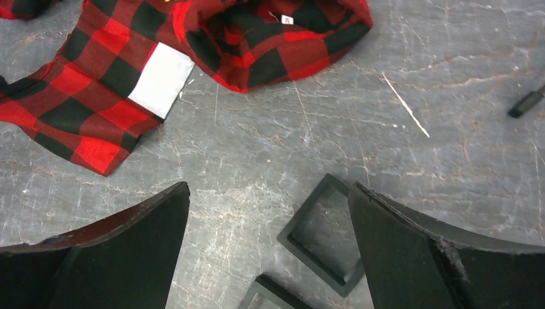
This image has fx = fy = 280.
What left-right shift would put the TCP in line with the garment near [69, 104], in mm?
199 mm left
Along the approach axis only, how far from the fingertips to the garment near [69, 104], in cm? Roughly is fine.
Approx. 13 cm
